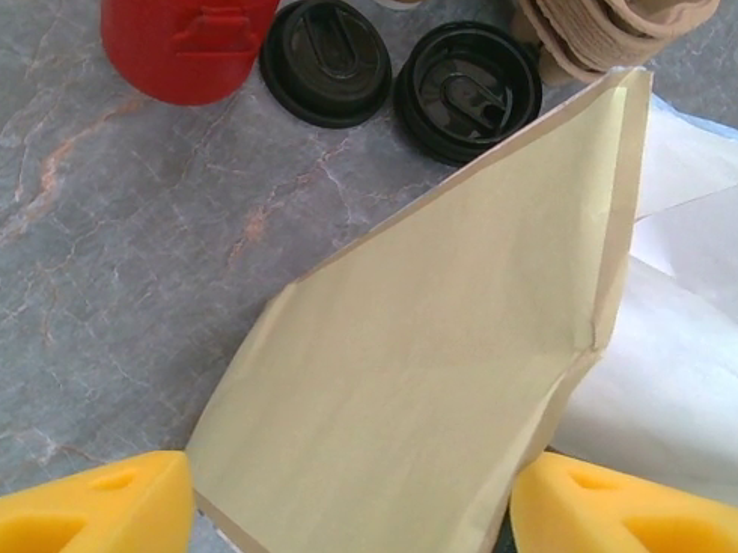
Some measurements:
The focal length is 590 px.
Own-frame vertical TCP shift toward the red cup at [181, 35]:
up
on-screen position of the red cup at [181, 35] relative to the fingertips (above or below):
above
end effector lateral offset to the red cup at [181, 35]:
left: 80 mm
